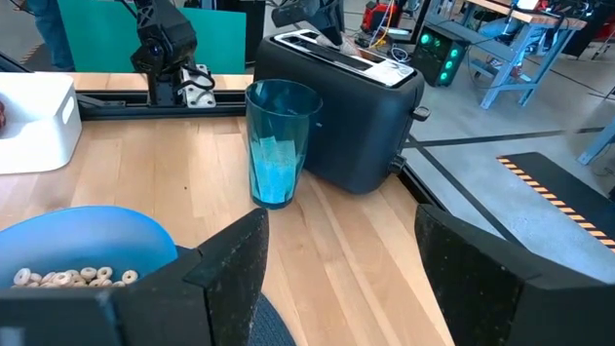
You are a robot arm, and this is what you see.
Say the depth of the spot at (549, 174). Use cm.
around 231.3 cm
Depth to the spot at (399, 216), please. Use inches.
around 18.5 in
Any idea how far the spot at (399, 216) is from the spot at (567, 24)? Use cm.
around 355.0 cm
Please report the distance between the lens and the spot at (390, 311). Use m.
around 0.350 m
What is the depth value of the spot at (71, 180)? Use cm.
around 42.4 cm
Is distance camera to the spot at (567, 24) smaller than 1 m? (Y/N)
N
